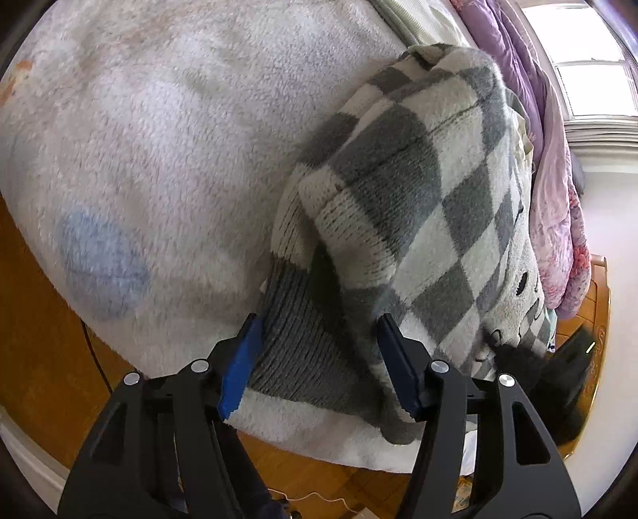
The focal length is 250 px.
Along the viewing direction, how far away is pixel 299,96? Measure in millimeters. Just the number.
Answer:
168
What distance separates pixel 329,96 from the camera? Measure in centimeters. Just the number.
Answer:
17.9
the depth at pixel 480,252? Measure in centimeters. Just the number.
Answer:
15.1
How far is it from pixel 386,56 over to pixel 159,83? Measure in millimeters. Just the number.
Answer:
232
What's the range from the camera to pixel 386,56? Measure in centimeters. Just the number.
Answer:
19.6
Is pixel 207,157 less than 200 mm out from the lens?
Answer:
yes
